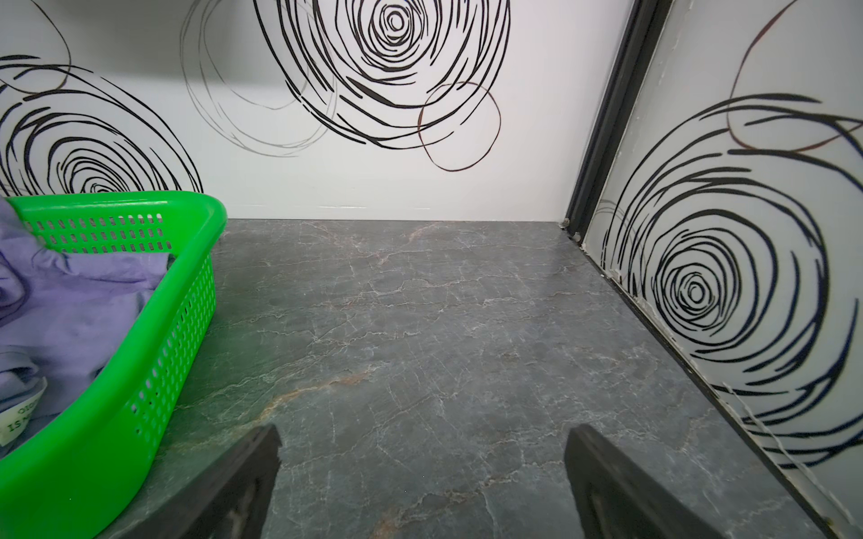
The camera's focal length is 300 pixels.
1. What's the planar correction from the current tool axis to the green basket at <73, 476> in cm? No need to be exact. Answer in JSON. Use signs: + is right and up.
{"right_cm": -16, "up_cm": -5}
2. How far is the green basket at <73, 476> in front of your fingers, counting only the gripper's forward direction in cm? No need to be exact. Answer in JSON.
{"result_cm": 2}
